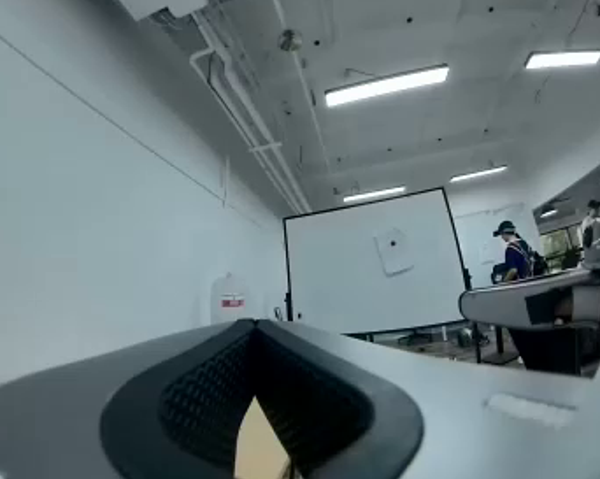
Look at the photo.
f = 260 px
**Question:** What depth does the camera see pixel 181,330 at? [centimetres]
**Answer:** Maybe 165.6 centimetres.

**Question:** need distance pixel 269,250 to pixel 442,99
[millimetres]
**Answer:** It comes to 3347 millimetres.

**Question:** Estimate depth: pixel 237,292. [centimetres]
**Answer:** It's 210.9 centimetres away.

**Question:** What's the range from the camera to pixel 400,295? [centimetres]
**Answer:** Roughly 162.5 centimetres from the viewpoint.

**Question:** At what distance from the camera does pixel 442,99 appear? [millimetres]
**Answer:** It's about 3393 millimetres away.

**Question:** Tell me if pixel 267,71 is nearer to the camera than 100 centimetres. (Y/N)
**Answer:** N.

